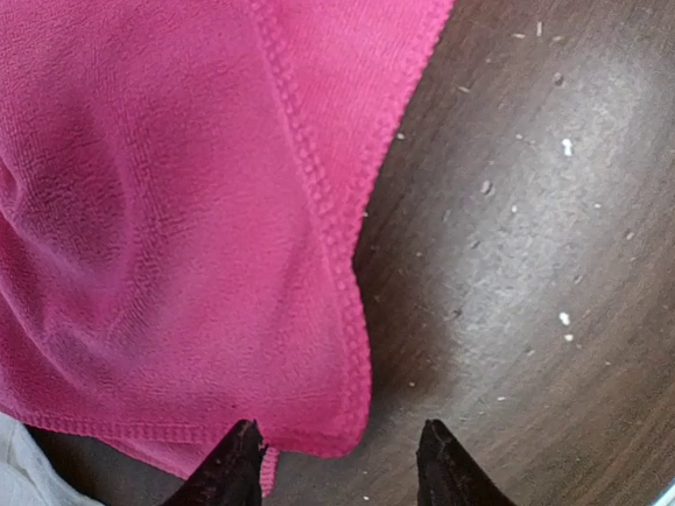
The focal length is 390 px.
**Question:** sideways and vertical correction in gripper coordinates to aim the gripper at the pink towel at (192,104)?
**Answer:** left by 3.9cm and up by 8.0cm

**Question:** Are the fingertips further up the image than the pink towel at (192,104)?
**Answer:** no

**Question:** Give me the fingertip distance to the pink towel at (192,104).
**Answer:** 9.6cm

